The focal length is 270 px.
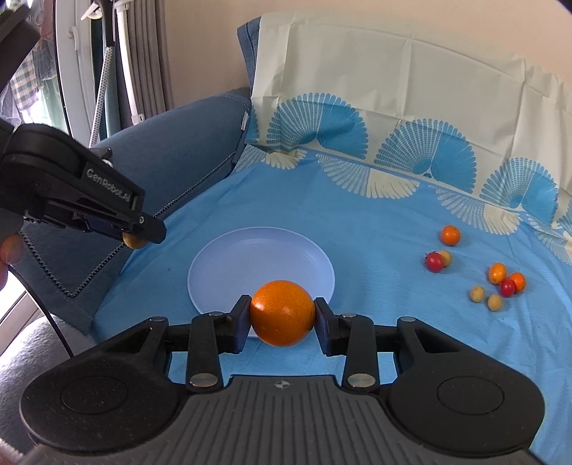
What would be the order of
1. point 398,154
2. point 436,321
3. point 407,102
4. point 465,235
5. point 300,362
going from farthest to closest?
point 398,154, point 407,102, point 465,235, point 436,321, point 300,362

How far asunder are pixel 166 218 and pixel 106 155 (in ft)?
0.542

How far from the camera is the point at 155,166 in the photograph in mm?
406

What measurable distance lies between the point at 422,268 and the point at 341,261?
0.135m

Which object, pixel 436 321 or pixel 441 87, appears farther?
pixel 441 87

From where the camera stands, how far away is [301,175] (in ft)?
1.938

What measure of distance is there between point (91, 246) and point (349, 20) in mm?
703

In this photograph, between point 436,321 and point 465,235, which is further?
point 465,235

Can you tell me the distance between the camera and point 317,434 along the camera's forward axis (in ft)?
0.134

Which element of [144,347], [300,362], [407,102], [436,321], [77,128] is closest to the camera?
[144,347]

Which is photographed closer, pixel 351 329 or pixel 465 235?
pixel 351 329

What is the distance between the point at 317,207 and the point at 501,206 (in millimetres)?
493

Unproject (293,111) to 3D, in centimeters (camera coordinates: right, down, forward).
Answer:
(2.4, -31.6, 60.6)

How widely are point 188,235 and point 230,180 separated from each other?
0.162 m

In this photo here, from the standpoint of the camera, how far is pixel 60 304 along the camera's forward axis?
24.5 cm

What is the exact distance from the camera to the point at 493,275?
0.350 m

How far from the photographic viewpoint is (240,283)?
0.357 m

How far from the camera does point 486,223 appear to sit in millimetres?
473

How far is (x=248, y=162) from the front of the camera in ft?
2.133

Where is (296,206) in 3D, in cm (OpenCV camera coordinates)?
(2.3, -6.3, 50.3)

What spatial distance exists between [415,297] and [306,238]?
185 millimetres

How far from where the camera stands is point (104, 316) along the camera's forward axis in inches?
11.60

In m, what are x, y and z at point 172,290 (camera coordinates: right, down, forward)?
(-0.153, 0.069, 0.343)
